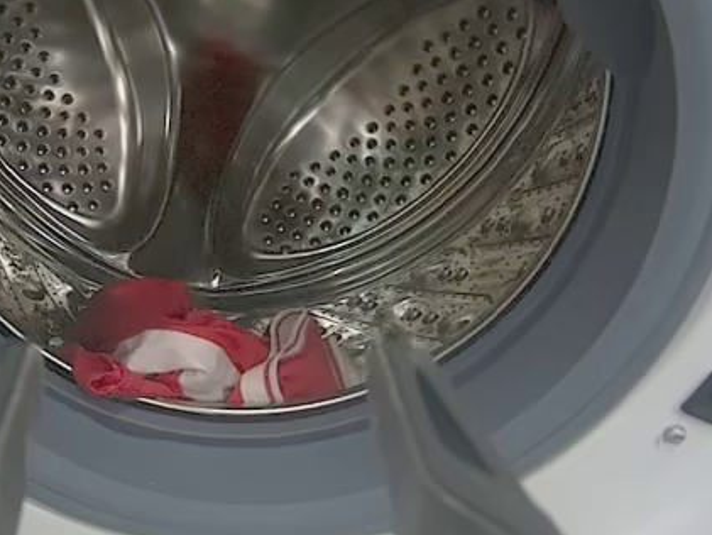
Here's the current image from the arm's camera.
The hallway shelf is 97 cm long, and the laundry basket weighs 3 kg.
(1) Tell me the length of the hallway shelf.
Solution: 97 cm
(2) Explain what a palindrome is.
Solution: A palindrome is a word or phrase that reads the same forwards and backwards.
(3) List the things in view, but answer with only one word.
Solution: Laundry
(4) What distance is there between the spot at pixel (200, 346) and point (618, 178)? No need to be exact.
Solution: 9 in
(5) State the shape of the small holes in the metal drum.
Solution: Small and round
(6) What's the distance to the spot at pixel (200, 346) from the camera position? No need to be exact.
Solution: It's about 18 in away.
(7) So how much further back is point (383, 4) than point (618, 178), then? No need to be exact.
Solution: About 12 in further away.
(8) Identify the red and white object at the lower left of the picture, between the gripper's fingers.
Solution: It is a piece of red and white fabric, likely a garment.
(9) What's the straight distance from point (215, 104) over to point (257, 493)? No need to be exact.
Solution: The distance is about 15 in.
